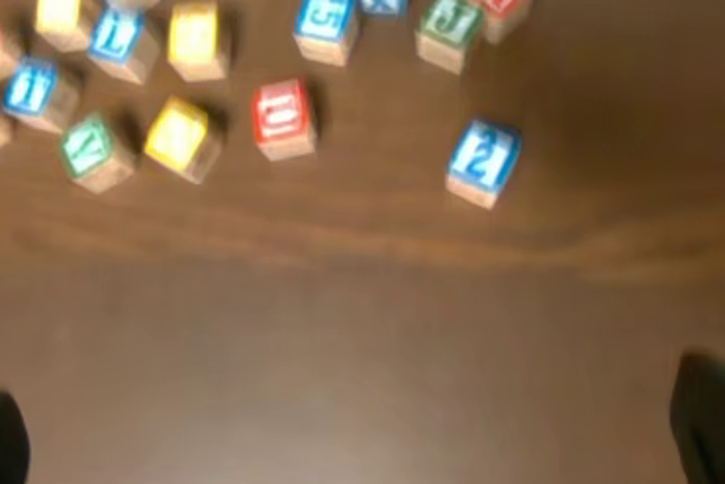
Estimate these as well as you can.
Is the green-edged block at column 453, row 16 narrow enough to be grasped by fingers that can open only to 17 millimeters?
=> Nope.
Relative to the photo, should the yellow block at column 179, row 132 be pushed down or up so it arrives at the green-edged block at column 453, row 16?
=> up
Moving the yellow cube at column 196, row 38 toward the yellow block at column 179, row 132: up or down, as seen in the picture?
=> down
